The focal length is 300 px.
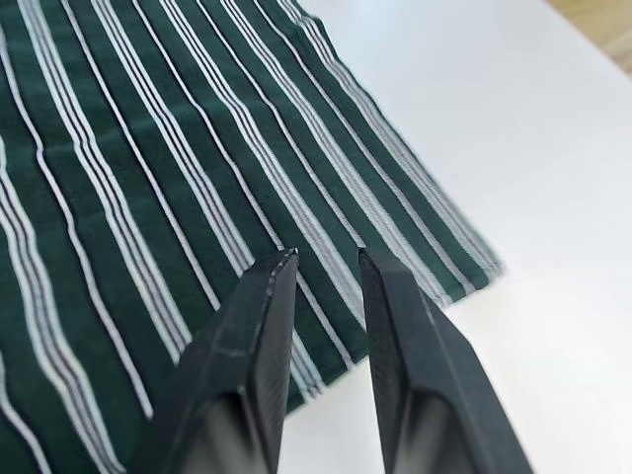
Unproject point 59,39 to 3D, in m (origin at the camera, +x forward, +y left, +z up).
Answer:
(0.176, 0.157, 0.126)

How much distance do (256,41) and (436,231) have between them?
0.178 metres

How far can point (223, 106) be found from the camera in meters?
0.175

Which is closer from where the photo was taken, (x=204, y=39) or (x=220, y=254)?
(x=220, y=254)

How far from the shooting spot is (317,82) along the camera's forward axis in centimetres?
20.5

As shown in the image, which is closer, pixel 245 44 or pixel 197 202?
pixel 197 202

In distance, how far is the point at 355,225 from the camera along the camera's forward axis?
0.525 ft

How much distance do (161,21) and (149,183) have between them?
13.1 centimetres

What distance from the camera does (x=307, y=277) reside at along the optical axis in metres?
0.142

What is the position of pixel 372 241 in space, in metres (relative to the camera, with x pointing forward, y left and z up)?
(0.158, -0.028, 0.004)

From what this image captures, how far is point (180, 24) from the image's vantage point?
200 millimetres

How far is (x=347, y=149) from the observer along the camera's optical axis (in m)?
0.183

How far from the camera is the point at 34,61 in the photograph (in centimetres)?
16.7

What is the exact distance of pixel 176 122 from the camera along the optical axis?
16.4cm

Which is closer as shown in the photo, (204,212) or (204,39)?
(204,212)

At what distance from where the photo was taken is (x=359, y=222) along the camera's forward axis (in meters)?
0.161

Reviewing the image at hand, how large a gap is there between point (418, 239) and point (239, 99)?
13.4cm

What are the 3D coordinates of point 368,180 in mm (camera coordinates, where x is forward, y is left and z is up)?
(175, -28, 40)

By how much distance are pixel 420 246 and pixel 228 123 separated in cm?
12.8

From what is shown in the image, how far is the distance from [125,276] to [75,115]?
0.324 feet

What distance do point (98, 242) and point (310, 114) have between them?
0.447ft
